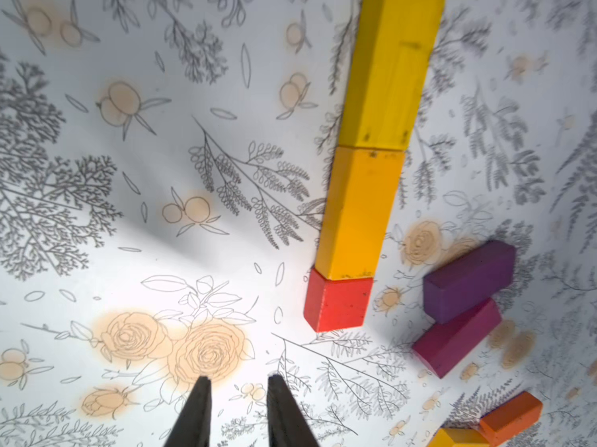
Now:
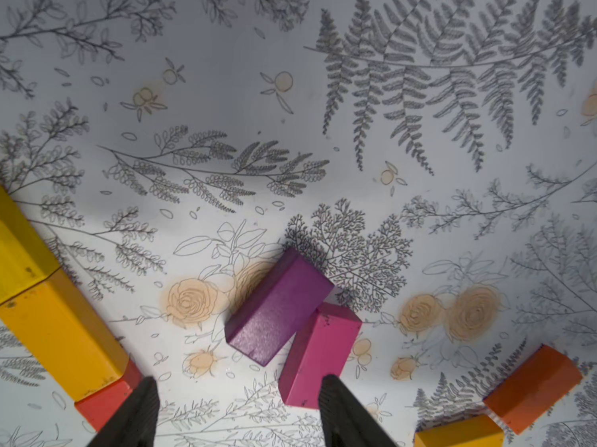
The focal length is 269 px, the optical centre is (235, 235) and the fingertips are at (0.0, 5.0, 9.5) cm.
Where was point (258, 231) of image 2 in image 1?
[489, 215]
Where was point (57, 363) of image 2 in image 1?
[351, 233]
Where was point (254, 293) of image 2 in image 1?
[454, 262]
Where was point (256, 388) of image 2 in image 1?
[398, 342]
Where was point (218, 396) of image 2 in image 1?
[375, 336]
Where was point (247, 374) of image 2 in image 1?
[402, 327]
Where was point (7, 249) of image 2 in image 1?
[409, 102]
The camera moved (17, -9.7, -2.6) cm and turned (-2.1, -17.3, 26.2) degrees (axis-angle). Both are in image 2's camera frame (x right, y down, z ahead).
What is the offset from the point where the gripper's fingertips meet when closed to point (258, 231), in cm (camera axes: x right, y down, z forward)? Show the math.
Same point in image 1: (489, 215)
Lens distortion: small
With the camera's turn undone = (489, 215) rotated by (2.1, 17.3, -26.2) degrees = (652, 7)
Parallax in x = 652 - 258 = 394 px
Pixels from centre = 652 - 235 = 417 px
Depth = (focal length * move right - pixels from centre * move ahead) / parallax = (269 * 17 - 417 * (-2.6)) / 394 = (4573 - (-1084.2)) / 394 = 5657.2 / 394 = 14.4 cm
Right of the camera = (x - centre x) * depth / focal length = (258 - 235) * 14.4 / 269 = 1.2 cm
Down from the camera = (y - centre y) * depth / focal length = (231 - 235) * 14.4 / 269 = -0.2 cm
Offset = (right, down, depth) - fingertips = (1.2, -0.2, 14.4) - (0.0, 5.0, 9.5) = (1.2, -5.2, 4.9) cm
Between the fingers? no
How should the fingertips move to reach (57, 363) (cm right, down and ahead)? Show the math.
Same point in image 1: (351, 233)
Lens distortion: small
With the camera's turn undone = (351, 233) rotated by (2.1, 17.3, -26.2) degrees = (444, 139)
Parallax in x = 444 - 57 = 387 px
Pixels from centre = 444 - 235 = 209 px
Depth = (focal length * move right - pixels from centre * move ahead) / parallax = (269 * 17 - 209 * (-2.6)) / 387 = (4573 - (-543.4)) / 387 = 5116.4 / 387 = 13.2 cm
Right of the camera: about -8.8 cm
Down from the camera: about 5.9 cm
Offset = (right, down, depth) - fingertips = (-8.8, 5.9, 13.2) - (0.0, 5.0, 9.5) = (-8.8, 0.9, 3.7) cm
Between the fingers? no
